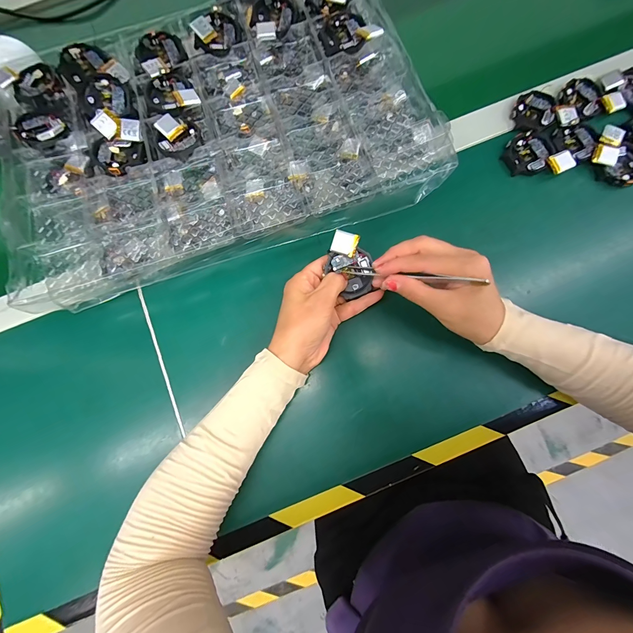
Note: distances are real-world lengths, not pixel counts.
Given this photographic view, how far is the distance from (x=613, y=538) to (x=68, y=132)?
1.574 m

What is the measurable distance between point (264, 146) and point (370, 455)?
0.339 metres

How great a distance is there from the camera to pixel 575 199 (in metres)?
0.336

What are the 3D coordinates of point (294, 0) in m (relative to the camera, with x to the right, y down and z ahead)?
(-0.026, -0.372, 0.355)

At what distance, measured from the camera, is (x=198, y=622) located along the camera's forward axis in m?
0.188

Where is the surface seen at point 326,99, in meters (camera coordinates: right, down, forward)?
(0.011, -0.240, 0.332)

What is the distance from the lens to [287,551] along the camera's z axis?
94.8 centimetres

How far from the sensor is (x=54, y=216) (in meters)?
0.314

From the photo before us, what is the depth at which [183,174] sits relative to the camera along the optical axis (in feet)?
1.056

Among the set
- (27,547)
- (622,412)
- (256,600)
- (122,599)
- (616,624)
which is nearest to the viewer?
(616,624)

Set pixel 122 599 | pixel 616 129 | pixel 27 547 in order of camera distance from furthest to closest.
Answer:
pixel 616 129
pixel 27 547
pixel 122 599

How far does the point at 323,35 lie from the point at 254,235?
0.246m

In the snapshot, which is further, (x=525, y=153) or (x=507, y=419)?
(x=525, y=153)

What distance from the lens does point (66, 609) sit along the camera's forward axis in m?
0.287

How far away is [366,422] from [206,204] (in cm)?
27.7

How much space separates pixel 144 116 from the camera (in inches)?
12.87

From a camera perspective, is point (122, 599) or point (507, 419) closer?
point (122, 599)

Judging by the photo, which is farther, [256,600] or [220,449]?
[256,600]

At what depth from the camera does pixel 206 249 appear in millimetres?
288

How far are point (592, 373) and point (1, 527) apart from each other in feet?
1.879

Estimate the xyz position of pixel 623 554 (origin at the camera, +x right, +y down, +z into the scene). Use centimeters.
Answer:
(91.4, 70.9, 89.6)

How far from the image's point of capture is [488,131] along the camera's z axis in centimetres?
35.8

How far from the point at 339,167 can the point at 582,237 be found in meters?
0.280
